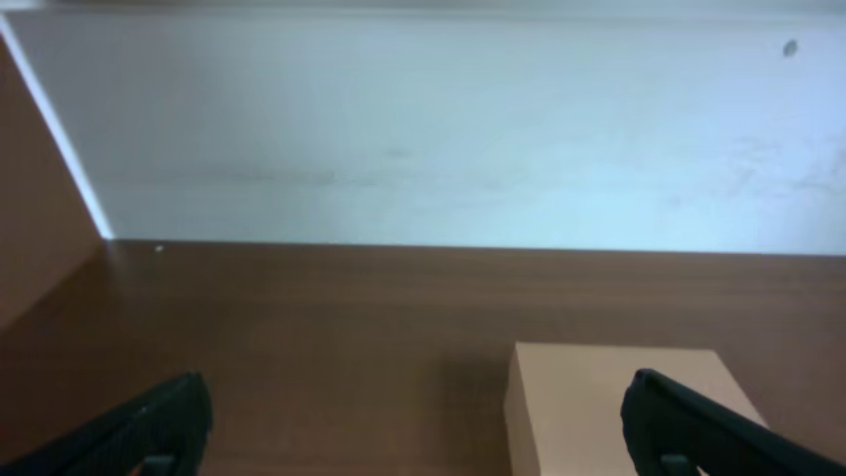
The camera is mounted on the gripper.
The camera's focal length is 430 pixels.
Prompt: What about the box located at 569,378, within 200 millimetres of the jaw tips?
1. Yes
2. No
Response: 2

